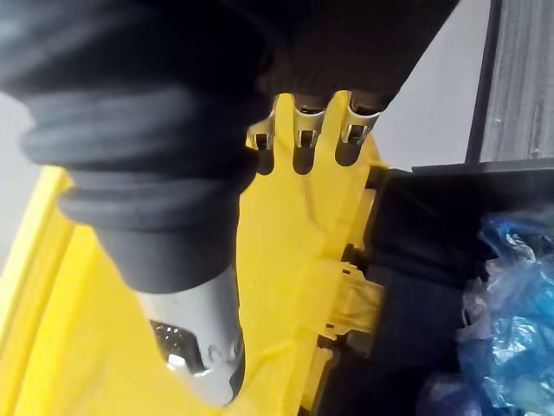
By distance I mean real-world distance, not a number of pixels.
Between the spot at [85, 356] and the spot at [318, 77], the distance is 27 cm.
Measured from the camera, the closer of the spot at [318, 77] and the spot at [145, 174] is the spot at [145, 174].
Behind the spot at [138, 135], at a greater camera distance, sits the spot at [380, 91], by 3 cm.
